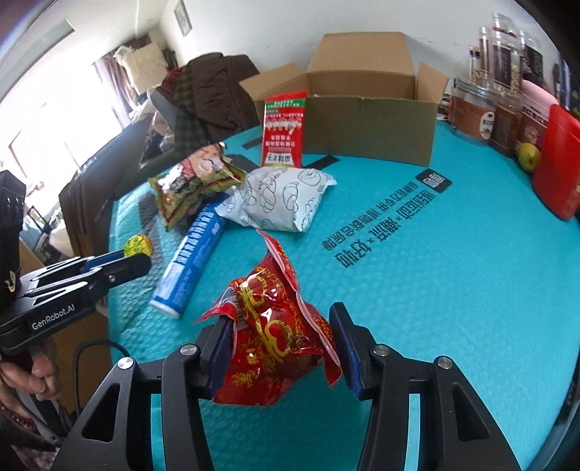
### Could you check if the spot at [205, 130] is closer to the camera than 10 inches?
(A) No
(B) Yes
A

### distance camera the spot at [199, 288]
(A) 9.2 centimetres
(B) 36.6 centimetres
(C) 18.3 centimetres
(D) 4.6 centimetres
C

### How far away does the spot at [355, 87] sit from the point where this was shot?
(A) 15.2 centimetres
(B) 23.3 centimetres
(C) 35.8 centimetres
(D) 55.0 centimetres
C

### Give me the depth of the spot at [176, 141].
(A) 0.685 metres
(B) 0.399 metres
A

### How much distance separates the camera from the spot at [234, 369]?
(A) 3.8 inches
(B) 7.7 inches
A

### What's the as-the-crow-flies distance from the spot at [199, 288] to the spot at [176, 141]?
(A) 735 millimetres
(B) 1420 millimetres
A

